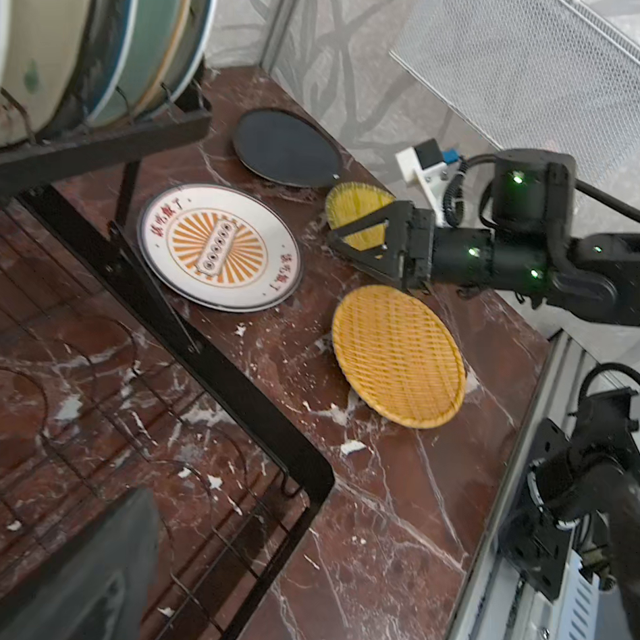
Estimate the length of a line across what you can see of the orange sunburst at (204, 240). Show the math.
Physical size ≈ 10.9 cm
Edge pixels: (175, 221), (257, 275)
Apparent size = sqrt((257 - 175)^2 + (275 - 221)^2) = 98 px
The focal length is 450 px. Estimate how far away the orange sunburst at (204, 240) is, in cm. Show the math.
Depth = focal length * physical size / apparent size = 450 * 10.9 / 98 = 50.1 cm
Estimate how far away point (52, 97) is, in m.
0.18
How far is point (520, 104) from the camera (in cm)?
67.5
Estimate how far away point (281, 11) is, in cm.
83.7
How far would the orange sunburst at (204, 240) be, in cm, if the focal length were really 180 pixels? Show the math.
Depth = focal length * physical size / apparent size = 180 * 10.9 / 98 = 20.0 cm
